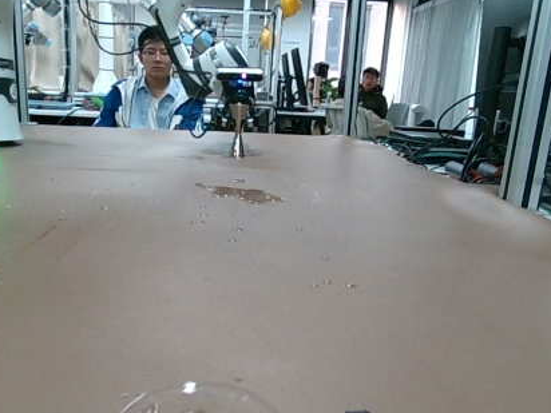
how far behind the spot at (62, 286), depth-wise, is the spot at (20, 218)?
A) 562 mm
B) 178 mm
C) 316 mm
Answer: B)
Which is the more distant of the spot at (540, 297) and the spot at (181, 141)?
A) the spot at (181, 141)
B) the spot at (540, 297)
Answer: A)
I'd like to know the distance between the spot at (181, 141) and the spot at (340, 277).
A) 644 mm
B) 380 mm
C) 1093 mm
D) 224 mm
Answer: C)
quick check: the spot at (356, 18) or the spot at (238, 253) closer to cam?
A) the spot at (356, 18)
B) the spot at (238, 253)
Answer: B)
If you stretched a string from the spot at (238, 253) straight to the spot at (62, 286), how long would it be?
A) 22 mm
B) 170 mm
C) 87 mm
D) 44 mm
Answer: B)
